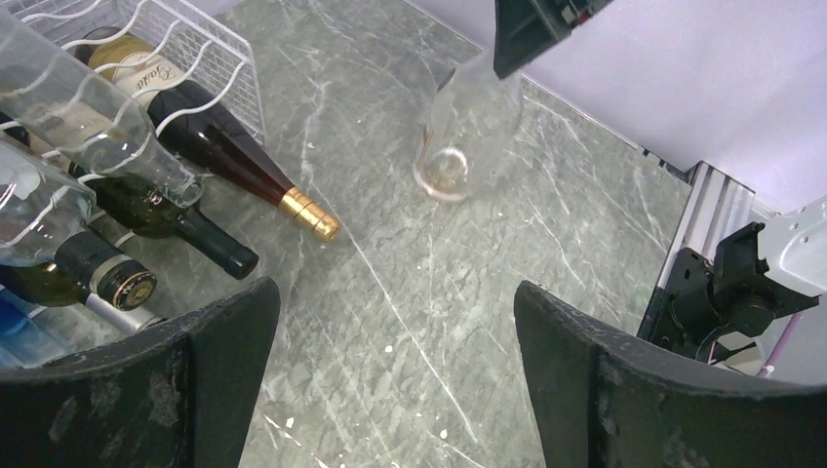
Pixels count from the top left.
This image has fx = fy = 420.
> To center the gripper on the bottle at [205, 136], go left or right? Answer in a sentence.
The bottle at [205, 136] lies to the gripper's left.
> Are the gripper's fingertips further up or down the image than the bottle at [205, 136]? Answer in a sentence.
In the image, the gripper's fingertips appear further down.
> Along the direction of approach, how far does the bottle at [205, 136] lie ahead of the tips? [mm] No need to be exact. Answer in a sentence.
The forward distance from the fingertips along the gripper's pointing direction to the bottle at [205, 136] is 266 mm.
